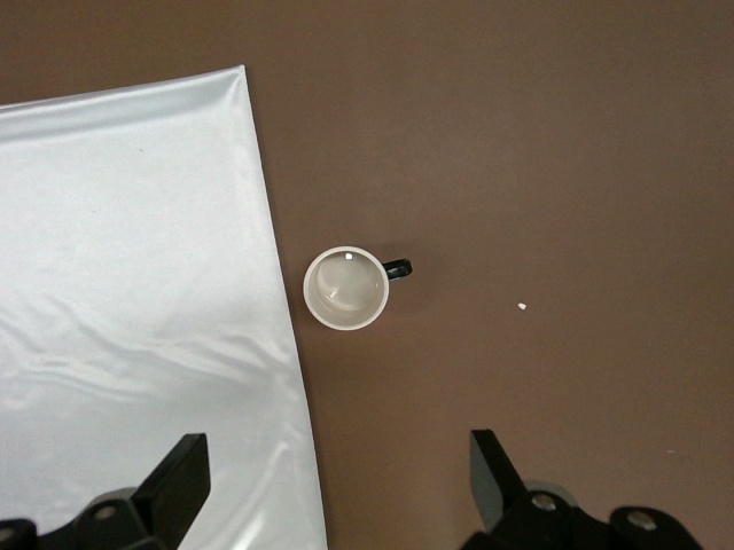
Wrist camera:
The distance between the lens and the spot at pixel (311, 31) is 0.544 metres.
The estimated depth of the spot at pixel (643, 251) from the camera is 0.574 metres.
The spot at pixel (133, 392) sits 0.596 metres from the camera.
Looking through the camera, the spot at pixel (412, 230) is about 0.573 metres away.
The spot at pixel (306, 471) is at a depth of 0.608 metres.
